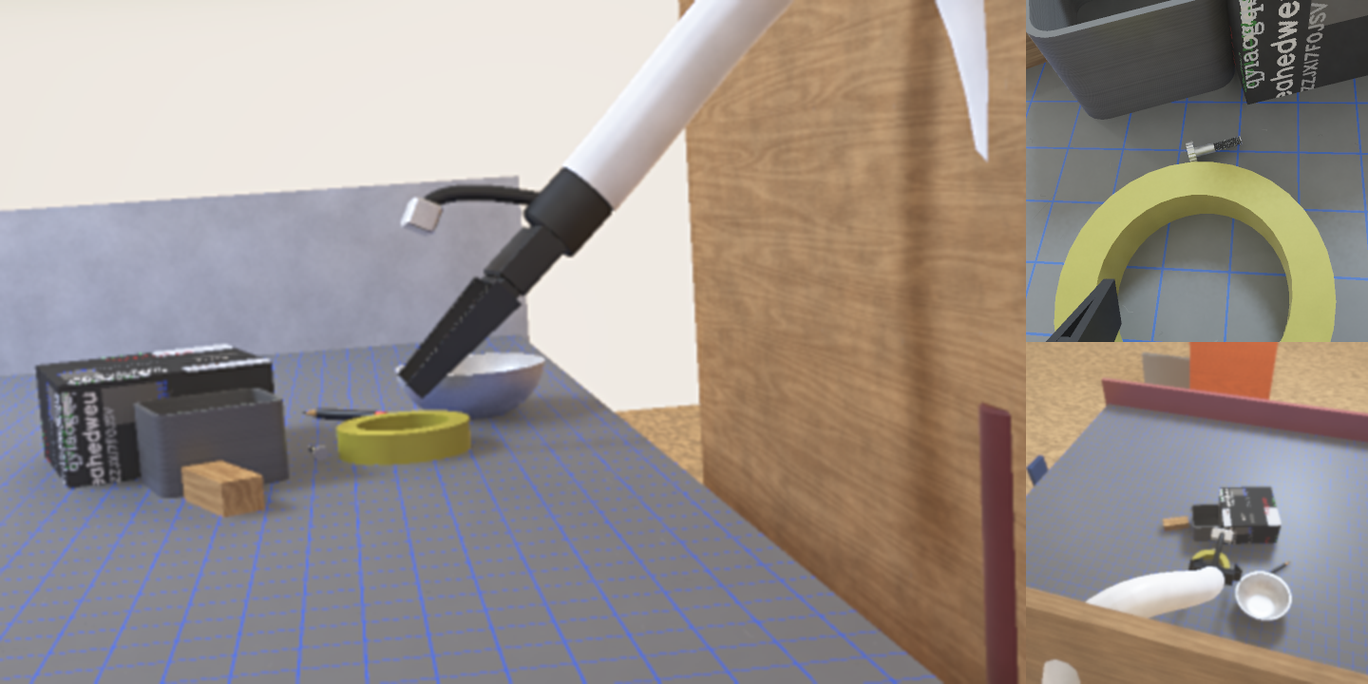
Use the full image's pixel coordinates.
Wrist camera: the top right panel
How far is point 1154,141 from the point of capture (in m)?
0.209

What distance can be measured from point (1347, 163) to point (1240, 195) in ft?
0.205

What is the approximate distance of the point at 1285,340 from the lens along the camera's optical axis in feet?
0.440

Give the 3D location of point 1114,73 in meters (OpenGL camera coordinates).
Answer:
(-0.039, 0.047, -0.191)

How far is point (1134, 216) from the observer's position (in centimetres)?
16.5

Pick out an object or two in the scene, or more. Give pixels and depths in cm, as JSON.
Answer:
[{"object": "bolt", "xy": [1209, 147], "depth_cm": 19.2}]

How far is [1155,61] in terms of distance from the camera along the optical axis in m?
0.189

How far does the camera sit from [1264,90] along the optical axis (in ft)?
0.657

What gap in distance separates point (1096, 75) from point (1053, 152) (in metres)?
0.053

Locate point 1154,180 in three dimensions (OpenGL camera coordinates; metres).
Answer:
(-0.018, -0.004, -0.171)

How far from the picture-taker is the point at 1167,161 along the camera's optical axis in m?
0.202

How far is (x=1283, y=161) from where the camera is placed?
19.1 cm

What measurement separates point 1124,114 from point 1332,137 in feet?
0.373

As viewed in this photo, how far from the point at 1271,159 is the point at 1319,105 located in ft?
0.136

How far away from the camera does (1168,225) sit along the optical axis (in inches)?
7.34
